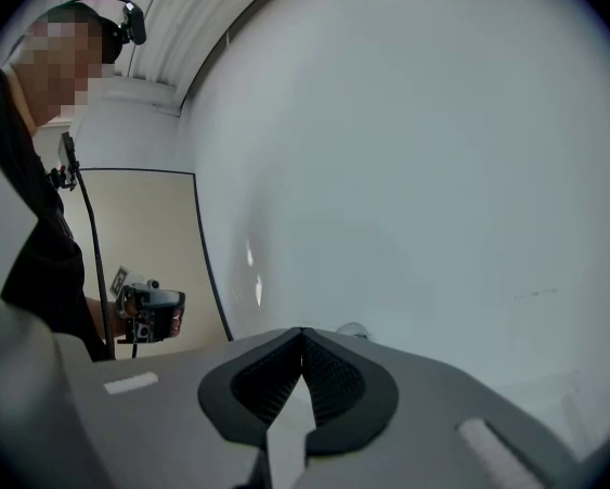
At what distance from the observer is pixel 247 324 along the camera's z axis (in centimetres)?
66.1

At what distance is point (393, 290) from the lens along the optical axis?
0.293m

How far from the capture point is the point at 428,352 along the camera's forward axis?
0.808 ft

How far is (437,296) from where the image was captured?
0.242m

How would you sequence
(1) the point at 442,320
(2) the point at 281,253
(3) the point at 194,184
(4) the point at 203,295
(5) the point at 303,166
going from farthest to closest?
1. (3) the point at 194,184
2. (4) the point at 203,295
3. (2) the point at 281,253
4. (5) the point at 303,166
5. (1) the point at 442,320

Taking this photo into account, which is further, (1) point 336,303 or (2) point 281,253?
(2) point 281,253

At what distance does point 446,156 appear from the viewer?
21.2cm

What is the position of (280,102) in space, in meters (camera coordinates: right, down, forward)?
(-0.083, -0.465, 0.439)

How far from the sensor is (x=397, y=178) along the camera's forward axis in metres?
0.273

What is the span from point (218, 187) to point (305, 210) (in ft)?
1.806

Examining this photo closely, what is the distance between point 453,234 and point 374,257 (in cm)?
15.2

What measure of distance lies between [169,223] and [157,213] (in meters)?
0.094

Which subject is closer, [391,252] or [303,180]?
[391,252]

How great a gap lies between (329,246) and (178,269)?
81.5 centimetres

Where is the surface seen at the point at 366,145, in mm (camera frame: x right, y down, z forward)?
(127, -206, 301)

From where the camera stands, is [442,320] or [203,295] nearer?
[442,320]

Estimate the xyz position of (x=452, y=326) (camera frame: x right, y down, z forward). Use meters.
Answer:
(0.273, 0.152, 0.221)

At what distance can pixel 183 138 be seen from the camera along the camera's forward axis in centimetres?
113.5

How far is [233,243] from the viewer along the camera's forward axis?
2.163 feet

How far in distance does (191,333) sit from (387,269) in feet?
2.988

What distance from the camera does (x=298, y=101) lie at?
39.5 centimetres

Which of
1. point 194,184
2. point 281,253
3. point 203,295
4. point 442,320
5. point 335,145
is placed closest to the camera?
point 442,320

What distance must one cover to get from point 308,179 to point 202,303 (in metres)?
0.817
